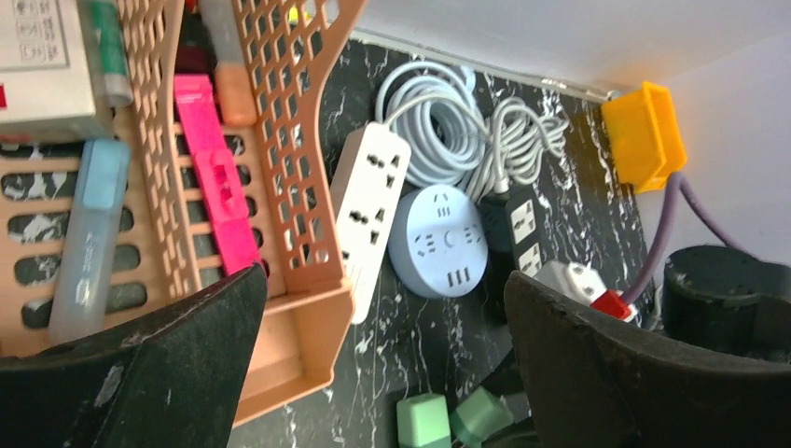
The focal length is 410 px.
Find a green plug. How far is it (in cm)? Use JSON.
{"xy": [421, 411], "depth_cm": 33.3}
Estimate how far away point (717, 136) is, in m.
0.690
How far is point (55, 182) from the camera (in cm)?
23.2
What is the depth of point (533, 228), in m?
0.407
